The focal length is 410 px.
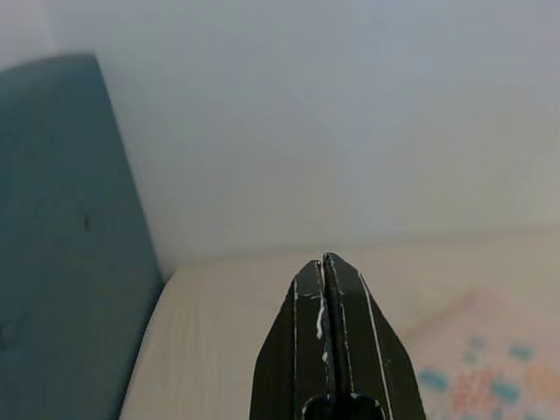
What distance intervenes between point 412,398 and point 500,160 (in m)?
0.943

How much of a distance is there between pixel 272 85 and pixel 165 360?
0.525 meters

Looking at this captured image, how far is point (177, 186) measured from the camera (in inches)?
33.26

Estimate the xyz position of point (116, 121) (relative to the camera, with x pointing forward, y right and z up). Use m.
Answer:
(0.780, -0.305, 0.165)

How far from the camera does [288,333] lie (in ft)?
0.270

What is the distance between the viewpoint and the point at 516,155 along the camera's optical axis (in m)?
0.879

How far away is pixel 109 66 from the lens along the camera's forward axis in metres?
0.738

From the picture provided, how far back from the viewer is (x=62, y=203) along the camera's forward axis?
0.551 metres

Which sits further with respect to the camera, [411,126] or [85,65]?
[411,126]

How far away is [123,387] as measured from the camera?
66.5cm

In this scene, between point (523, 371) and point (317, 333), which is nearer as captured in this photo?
point (317, 333)

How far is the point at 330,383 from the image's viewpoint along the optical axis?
0.071 meters

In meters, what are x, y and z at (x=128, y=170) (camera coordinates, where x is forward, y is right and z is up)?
(0.802, -0.291, 0.076)

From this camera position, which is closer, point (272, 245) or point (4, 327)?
point (4, 327)

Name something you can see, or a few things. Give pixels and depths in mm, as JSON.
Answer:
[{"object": "blue headboard", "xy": [35, 254], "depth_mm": 482}]

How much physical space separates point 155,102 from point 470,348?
0.654 m

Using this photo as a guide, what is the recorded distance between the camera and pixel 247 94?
0.779 metres

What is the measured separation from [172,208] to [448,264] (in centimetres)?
59.3
